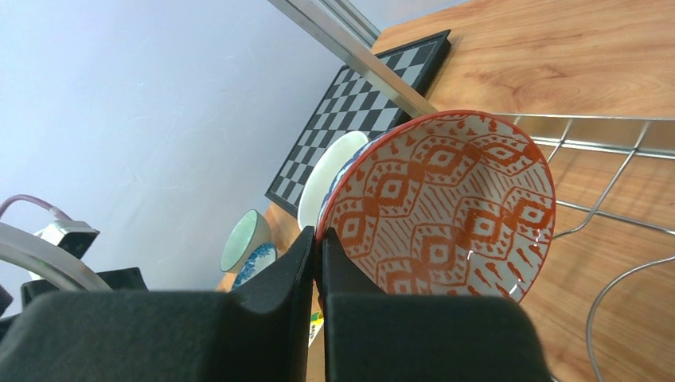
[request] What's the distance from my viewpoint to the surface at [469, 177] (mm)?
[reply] 177 millimetres
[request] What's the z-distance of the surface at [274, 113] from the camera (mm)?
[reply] 704 millimetres
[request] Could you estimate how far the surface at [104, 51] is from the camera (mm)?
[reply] 584 millimetres
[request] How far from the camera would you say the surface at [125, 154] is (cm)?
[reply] 63.1 centimetres
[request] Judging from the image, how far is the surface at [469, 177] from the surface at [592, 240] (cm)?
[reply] 10.4 centimetres
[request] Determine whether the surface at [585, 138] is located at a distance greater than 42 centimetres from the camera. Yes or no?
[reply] no
